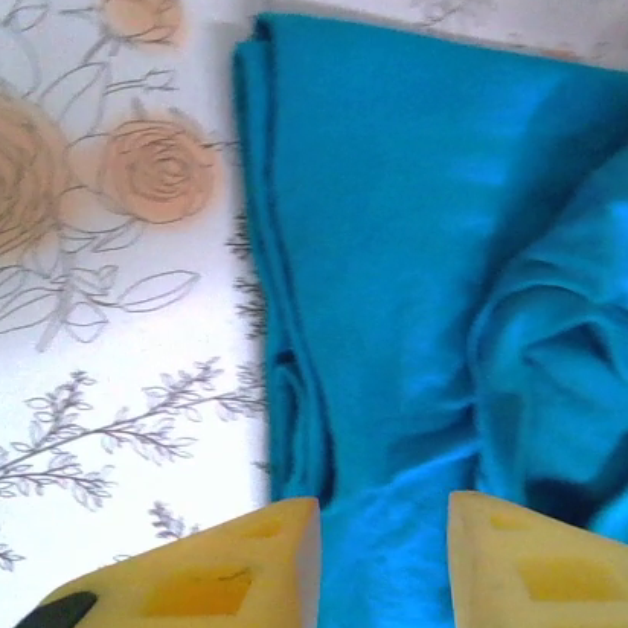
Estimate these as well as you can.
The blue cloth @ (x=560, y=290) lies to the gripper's right.
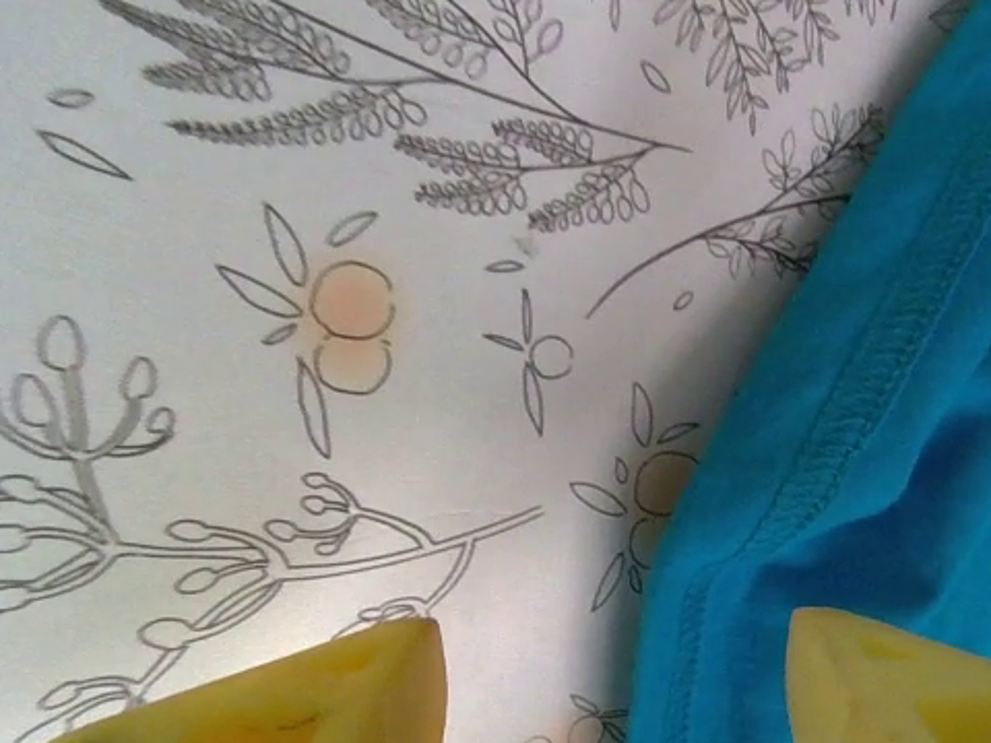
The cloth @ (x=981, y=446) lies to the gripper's right.
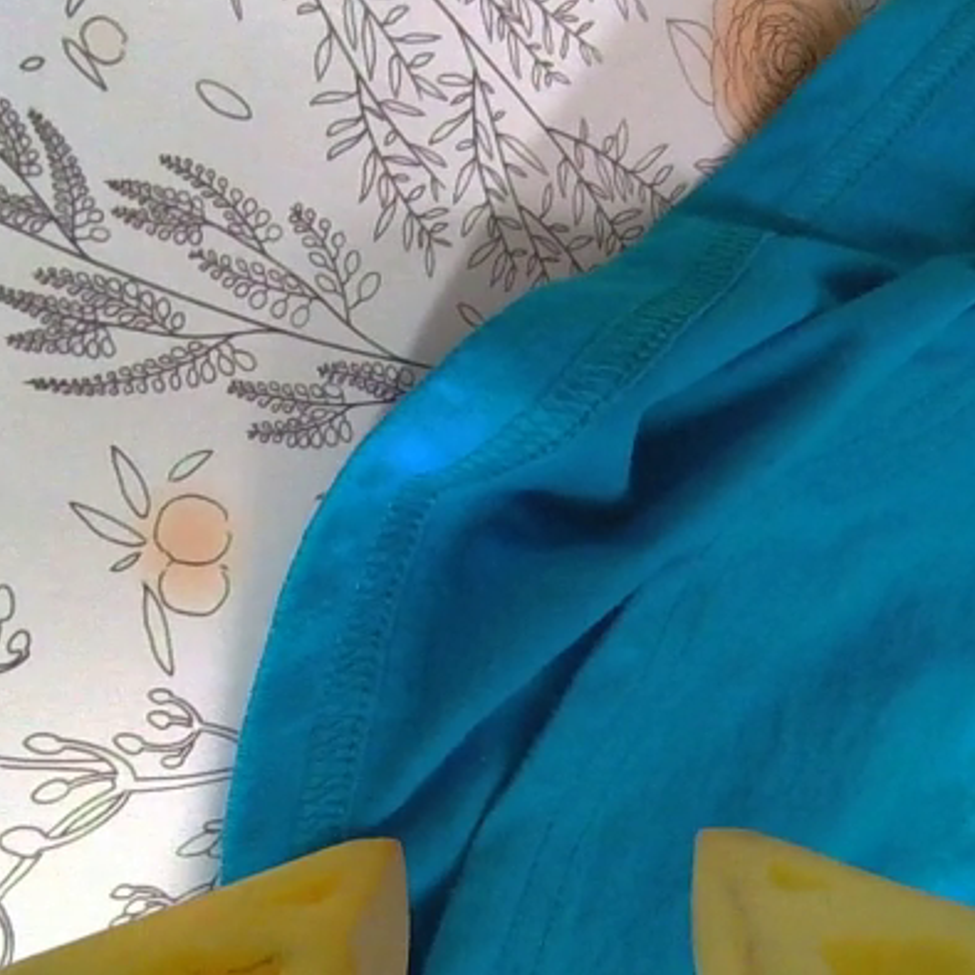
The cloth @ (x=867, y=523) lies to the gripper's right.
